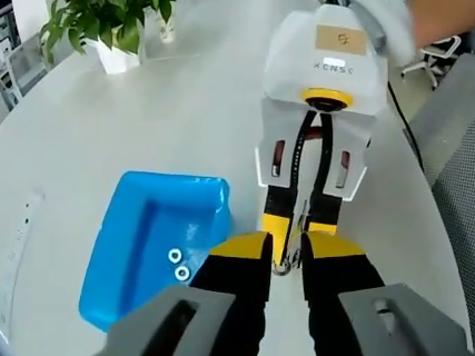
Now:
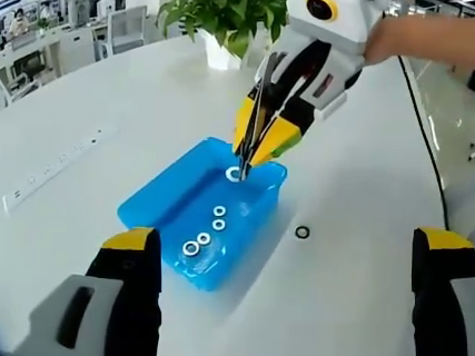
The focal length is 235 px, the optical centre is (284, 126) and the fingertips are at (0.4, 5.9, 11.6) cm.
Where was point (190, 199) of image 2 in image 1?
[140, 252]
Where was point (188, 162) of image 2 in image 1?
[120, 209]
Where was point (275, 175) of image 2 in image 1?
[217, 193]
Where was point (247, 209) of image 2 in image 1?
[203, 239]
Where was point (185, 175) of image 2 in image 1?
[123, 226]
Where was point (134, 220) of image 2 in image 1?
[99, 309]
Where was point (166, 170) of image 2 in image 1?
[102, 228]
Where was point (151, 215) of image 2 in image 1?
[112, 292]
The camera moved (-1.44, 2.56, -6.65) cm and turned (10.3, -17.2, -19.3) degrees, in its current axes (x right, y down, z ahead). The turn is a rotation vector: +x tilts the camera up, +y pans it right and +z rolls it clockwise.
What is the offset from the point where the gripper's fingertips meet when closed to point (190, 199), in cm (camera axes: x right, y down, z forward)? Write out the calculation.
Same point in image 1: (140, 252)
Lens distortion: too large to triangulate
Estimated depth ≈ 27.2 cm
Right of the camera ≈ -11.9 cm
Down from the camera ≈ 9.4 cm
Offset = (right, down, depth) − fingertips = (-11.9, 9.4, 27.2) − (0.4, 5.9, 11.6) = (-12.3, 3.5, 15.6) cm
Would closing now pinch that exact spot? no
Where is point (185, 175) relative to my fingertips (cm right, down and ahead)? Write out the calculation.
Same point in image 1: (123, 226)
Lens distortion: too large to triangulate
Estimated depth ≈ 27.3 cm
Right of the camera ≈ -12.5 cm
Down from the camera ≈ 6.2 cm
Offset = (right, down, depth) − fingertips = (-12.5, 6.2, 27.3) − (0.4, 5.9, 11.6) = (-12.9, 0.3, 15.7) cm
Would closing now pinch that exact spot? no
